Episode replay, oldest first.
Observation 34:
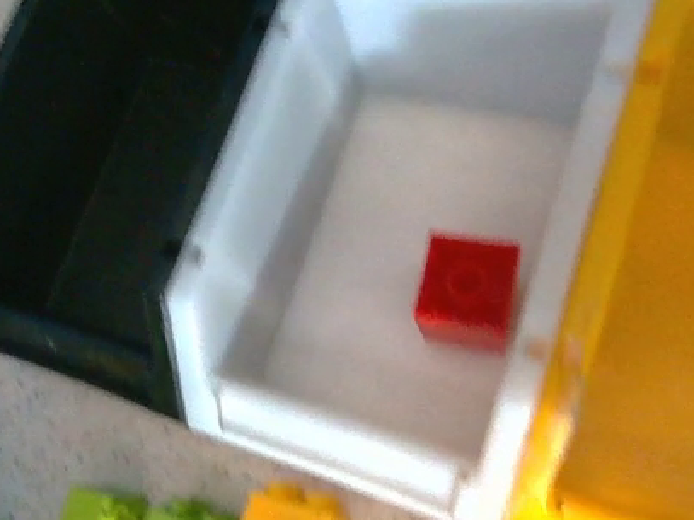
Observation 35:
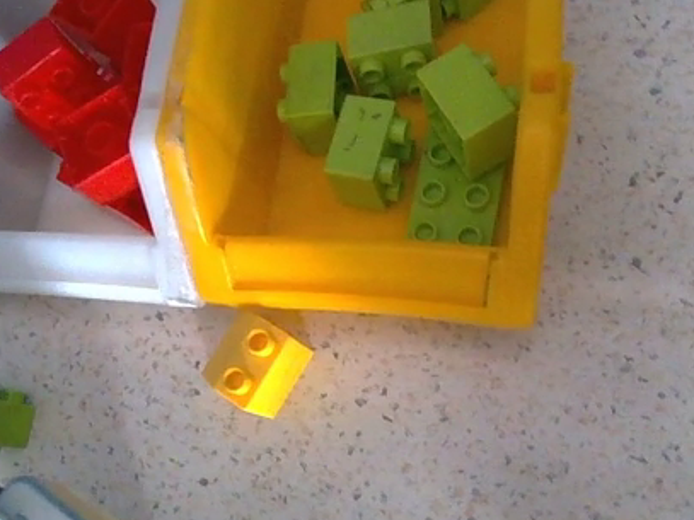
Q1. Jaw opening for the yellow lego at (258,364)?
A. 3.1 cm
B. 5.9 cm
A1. A.

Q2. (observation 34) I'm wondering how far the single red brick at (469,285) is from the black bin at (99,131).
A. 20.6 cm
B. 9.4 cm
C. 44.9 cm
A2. A.

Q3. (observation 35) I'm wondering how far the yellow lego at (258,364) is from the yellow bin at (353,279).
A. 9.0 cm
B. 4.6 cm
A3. B.

